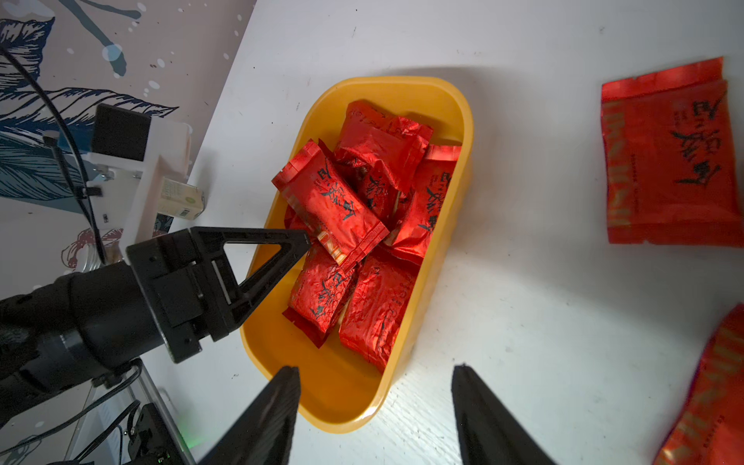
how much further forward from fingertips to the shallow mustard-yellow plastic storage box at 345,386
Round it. 8cm.
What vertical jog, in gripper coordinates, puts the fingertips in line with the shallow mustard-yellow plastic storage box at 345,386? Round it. Down 12cm.
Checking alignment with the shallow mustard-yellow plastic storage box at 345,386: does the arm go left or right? Left.
